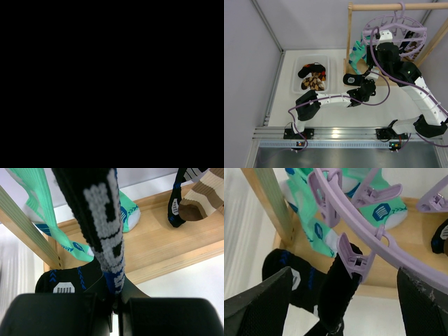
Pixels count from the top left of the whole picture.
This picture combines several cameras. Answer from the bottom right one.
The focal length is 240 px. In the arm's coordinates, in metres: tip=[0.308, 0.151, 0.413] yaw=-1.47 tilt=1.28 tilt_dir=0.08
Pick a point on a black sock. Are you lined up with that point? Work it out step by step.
Black sock: at (337, 285)
Where the gripper would land if lowered straight down: (341, 288)
Error right in the image ≈ -0.003 m
Error up in the image ≈ 0.003 m
Image right, in the arm's axes = (cos(yaw), sin(yaw)) = (cos(-1.47), sin(-1.47)) = (0.101, -0.995)
Image up, in the arm's axes = (-sin(yaw), cos(yaw)) = (0.995, 0.101)
Move = error right × image right + error up × image up = -0.003 × (0.101, -0.995) + 0.003 × (0.995, 0.101) = (0.003, 0.003) m
New position = tip + move = (0.308, 0.151) + (0.003, 0.003) = (0.311, 0.154) m
Distance to move = √(0.003² + 0.003²) = 0.004 m
Lined up (within 0.02 m)? 0.004 < 0.02, so yes
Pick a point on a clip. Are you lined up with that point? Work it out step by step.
Clip: at (352, 261)
Where the gripper would land if lowered straight down: (341, 288)
Error right in the image ≈ 0.008 m
Error up in the image ≈ 0.019 m
Image right, in the arm's axes = (cos(yaw), sin(yaw)) = (cos(-1.47), sin(-1.47)) = (0.101, -0.995)
Image up, in the arm's axes = (-sin(yaw), cos(yaw)) = (0.995, 0.101)
Move = error right × image right + error up × image up = 0.008 × (0.101, -0.995) + 0.019 × (0.995, 0.101) = (0.020, -0.006) m
New position = tip + move = (0.308, 0.151) + (0.020, -0.006) = (0.328, 0.145) m
Distance to move = √(0.020² + (-0.006)²) = 0.021 m
Lined up (within 0.02 m)? 0.021 ≥ 0.02, so no
